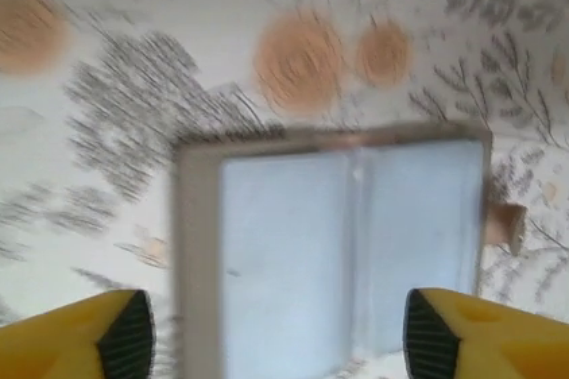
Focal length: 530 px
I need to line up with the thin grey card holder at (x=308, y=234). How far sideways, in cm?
right: 1.4 cm
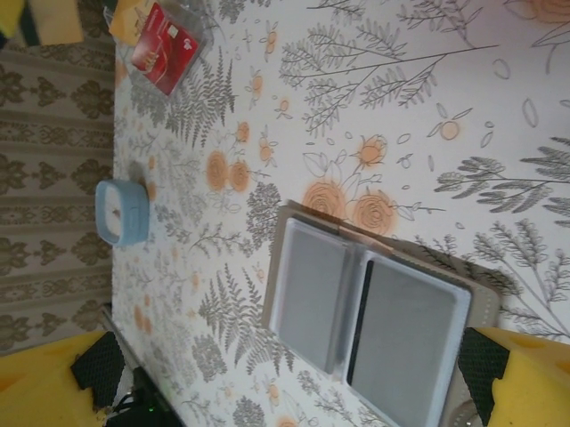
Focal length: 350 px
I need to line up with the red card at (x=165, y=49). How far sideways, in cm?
left: 12.6 cm
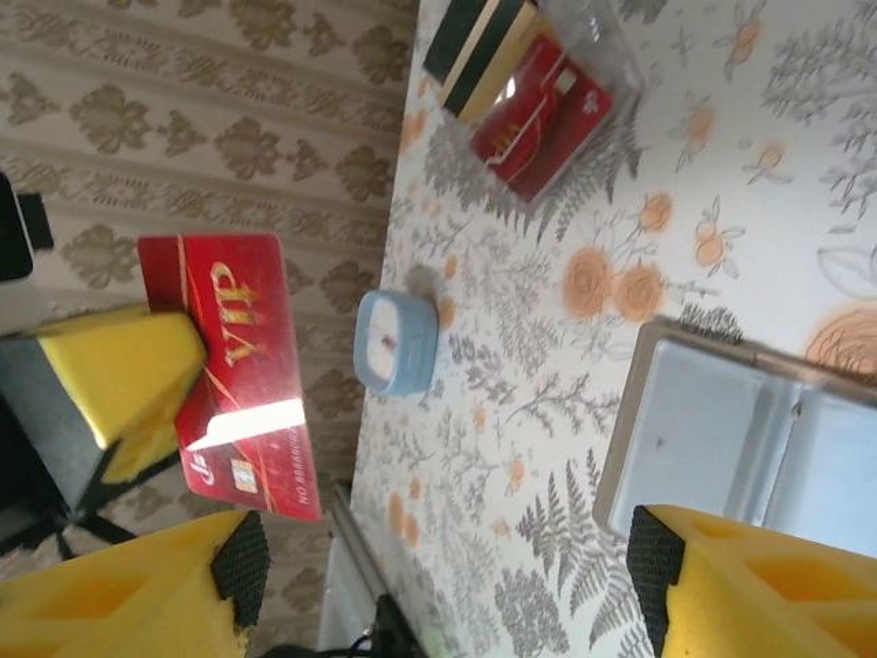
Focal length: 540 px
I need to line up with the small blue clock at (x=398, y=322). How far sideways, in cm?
left: 3.6 cm
